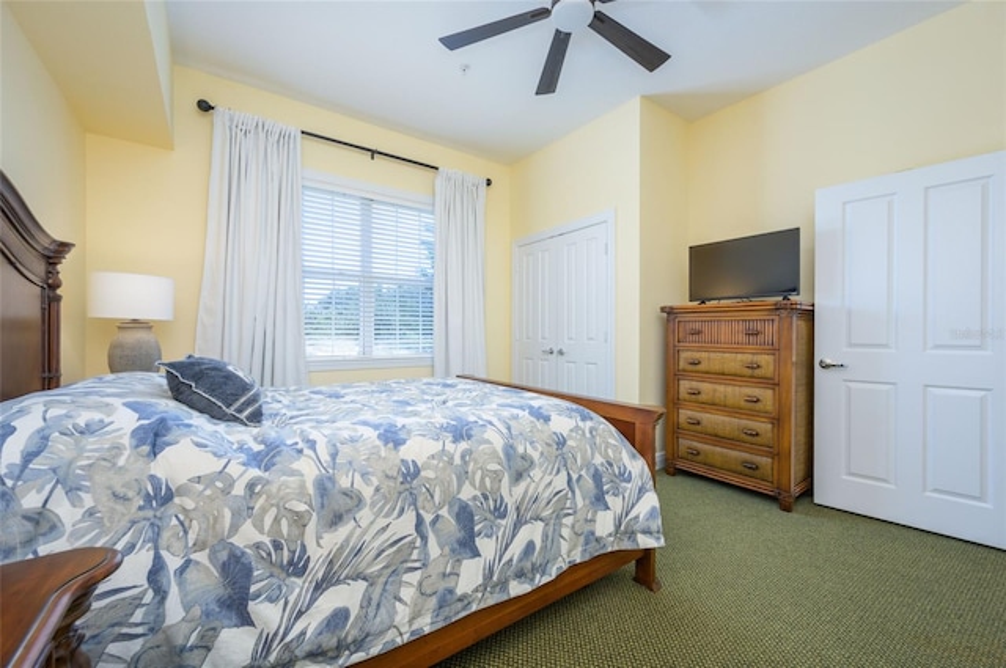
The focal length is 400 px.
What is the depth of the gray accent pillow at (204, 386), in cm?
125.2
